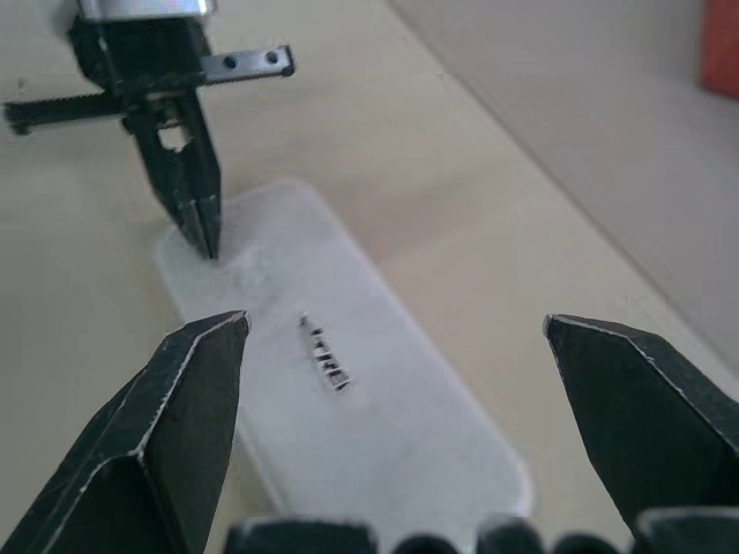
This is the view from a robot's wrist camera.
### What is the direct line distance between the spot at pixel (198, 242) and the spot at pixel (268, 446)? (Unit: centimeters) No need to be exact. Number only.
10

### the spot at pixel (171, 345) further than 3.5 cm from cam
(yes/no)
Yes.

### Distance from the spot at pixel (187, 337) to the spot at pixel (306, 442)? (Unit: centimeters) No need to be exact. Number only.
14

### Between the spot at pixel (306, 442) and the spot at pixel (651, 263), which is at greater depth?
spot at pixel (651, 263)

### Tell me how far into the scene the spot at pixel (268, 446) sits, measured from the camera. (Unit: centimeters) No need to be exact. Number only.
20

